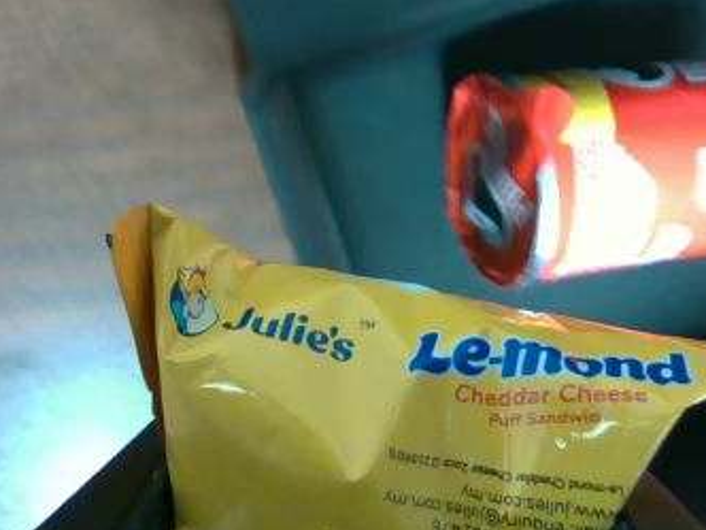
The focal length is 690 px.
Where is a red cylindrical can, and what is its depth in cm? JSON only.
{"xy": [624, 167], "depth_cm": 18.9}
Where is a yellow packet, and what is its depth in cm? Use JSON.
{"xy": [415, 431], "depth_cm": 7.1}
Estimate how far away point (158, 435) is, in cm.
8.5
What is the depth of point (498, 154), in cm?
20.4
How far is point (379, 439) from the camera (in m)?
0.07
